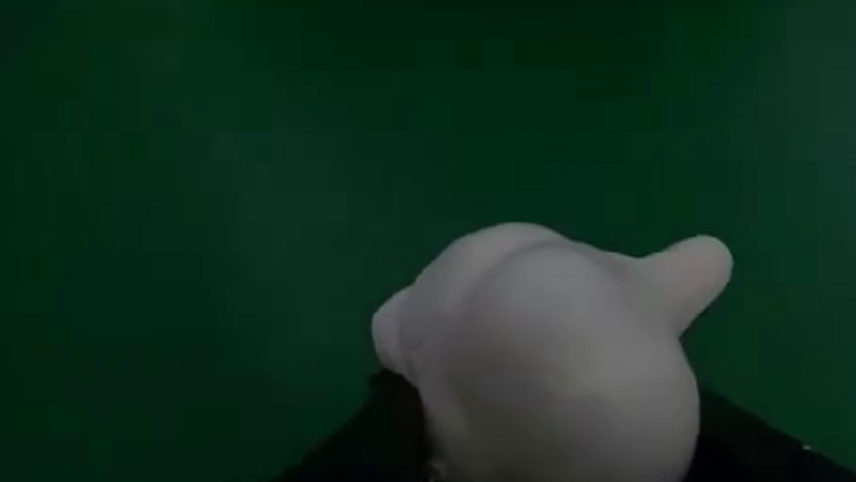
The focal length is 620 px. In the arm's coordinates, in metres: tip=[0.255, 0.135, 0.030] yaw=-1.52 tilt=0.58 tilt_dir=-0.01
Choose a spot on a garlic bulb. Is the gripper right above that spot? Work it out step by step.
Garlic bulb: pixel (539, 395)
Where the gripper would land: (549, 398)
Offset right in the image ~ -0.005 m
Offset up in the image ~ -0.001 m
Image right, in the arm's axes = (cos(yaw), sin(yaw)) = (cos(-1.52), sin(-1.52)) = (0.051, -0.999)
Image up, in the arm's axes = (-sin(yaw), cos(yaw)) = (0.999, 0.051)
Move = offset right * image right + offset up * image up = -0.005 * (0.051, -0.999) + (-0.001) * (0.999, 0.051) = (-0.001, 0.005) m
Goal = tip + move = (0.255, 0.135) + (-0.001, 0.005) = (0.254, 0.140) m
Length of the move = sqrt((-0.001)**2 + 0.005**2) = 0.005 m
Lined up (within 0.02 m)? 0.005 < 0.02, so yes
